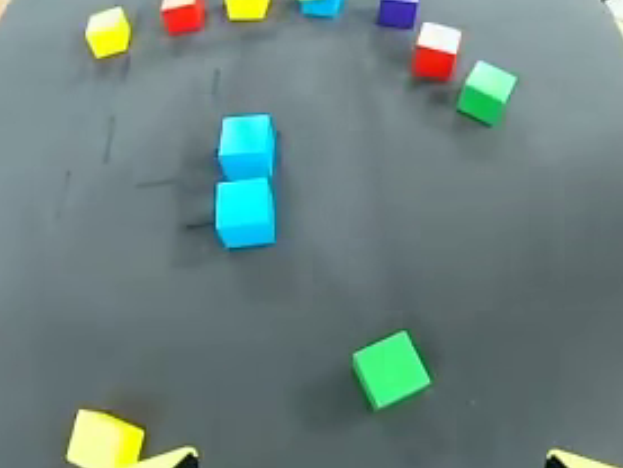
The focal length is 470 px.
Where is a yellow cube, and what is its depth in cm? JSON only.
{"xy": [106, 439], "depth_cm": 20.9}
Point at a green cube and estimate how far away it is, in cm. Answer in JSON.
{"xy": [387, 372], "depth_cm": 23.1}
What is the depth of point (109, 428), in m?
0.21
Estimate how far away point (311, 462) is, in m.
0.24
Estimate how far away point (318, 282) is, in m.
0.28
